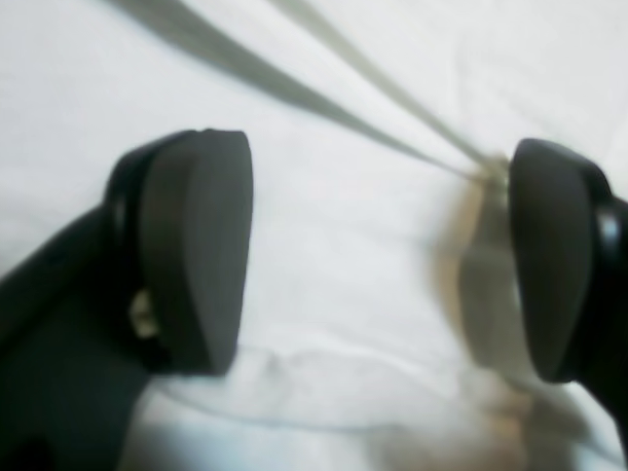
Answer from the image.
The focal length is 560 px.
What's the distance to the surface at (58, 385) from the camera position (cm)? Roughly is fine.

Close to 8 cm.

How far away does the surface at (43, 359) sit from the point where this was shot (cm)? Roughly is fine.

The depth is 7 cm.

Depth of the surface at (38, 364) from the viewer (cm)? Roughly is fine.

Depth: 7 cm.

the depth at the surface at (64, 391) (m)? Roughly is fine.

Around 0.08 m.

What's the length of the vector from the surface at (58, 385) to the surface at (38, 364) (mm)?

~5 mm

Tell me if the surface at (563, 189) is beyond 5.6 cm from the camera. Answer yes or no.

yes

